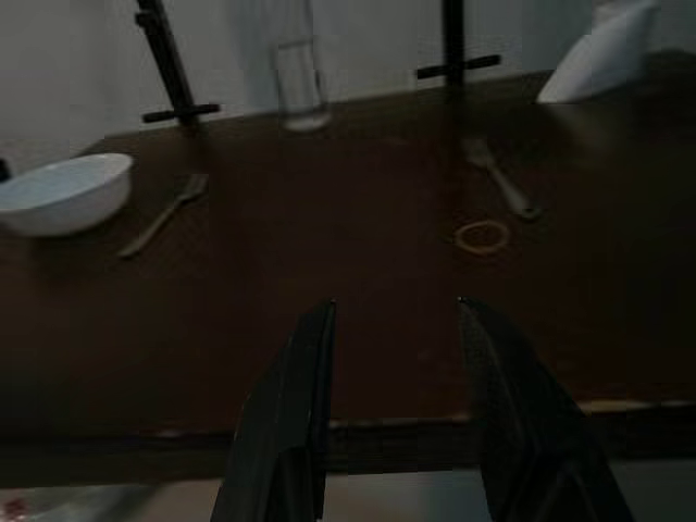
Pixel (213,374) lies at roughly 9.8 in from the camera.
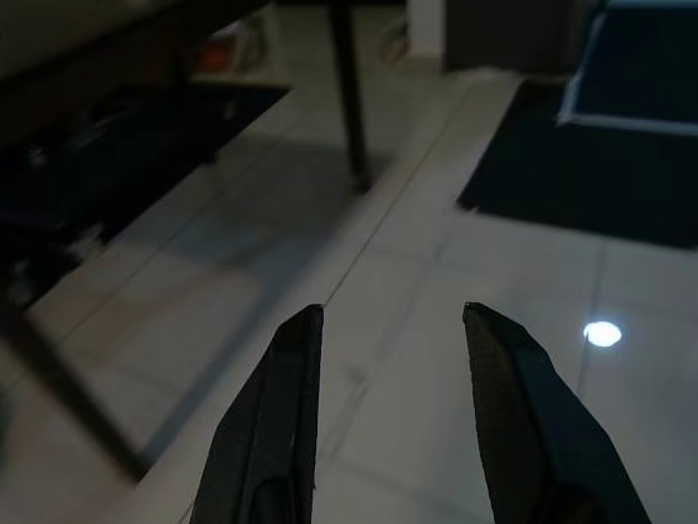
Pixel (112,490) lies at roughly 35.3 in from the camera.
